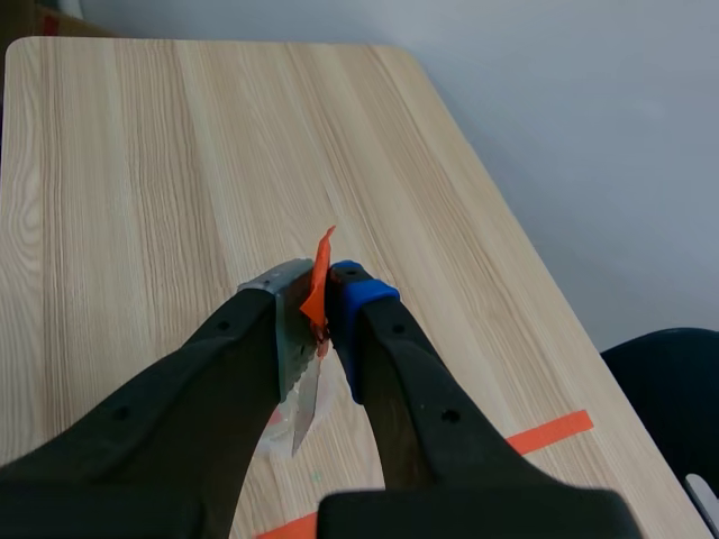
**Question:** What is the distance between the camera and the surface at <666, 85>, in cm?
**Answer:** That's 69.9 cm.

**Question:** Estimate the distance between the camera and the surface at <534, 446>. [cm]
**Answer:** Around 45.2 cm.

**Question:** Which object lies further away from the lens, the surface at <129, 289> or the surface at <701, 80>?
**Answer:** The surface at <701, 80> lies farther out.

